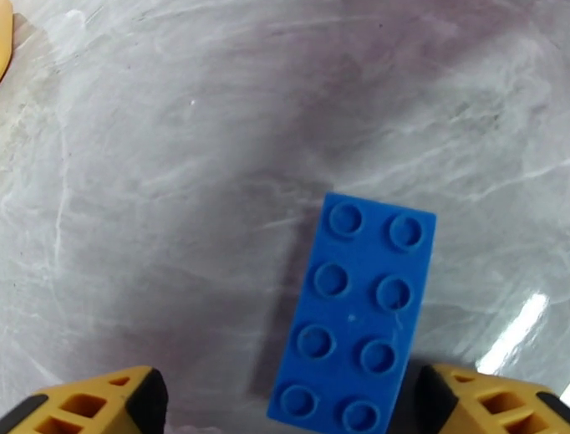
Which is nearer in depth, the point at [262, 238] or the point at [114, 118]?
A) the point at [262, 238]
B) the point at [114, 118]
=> A)
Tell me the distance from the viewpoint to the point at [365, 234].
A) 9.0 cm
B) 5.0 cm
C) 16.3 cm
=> A)
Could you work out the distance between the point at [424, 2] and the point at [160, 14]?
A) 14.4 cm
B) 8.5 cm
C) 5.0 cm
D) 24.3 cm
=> A)
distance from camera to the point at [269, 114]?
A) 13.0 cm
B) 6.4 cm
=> A)
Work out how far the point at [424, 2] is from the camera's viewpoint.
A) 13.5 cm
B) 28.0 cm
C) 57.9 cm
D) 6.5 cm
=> A)
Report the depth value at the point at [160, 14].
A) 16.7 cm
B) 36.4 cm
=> A)
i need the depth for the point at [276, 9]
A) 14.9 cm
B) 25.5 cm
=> A)
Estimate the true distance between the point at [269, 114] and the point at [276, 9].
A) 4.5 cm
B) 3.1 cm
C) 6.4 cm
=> C)
